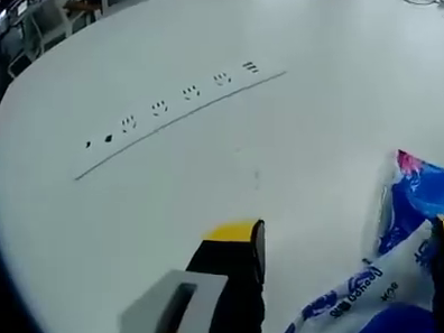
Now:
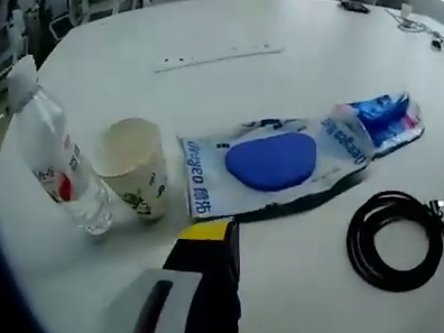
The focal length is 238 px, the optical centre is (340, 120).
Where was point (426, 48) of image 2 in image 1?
out of view
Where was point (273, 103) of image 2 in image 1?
[306, 235]
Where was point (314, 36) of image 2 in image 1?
[316, 32]
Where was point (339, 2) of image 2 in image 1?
out of view
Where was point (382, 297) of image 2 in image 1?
out of view
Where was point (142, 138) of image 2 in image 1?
out of view
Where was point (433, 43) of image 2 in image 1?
out of view
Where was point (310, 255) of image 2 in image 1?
out of view
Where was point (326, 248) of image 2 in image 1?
out of view
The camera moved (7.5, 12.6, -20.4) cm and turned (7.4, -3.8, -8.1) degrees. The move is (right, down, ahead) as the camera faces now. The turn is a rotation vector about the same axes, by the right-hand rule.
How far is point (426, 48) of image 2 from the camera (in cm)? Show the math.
In image 1: out of view, so can't triangulate
Depth ≈ 85.3 cm
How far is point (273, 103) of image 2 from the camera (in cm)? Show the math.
In image 1: (306, 235)
Lens distortion: too large to triangulate
Depth ≈ 35.2 cm
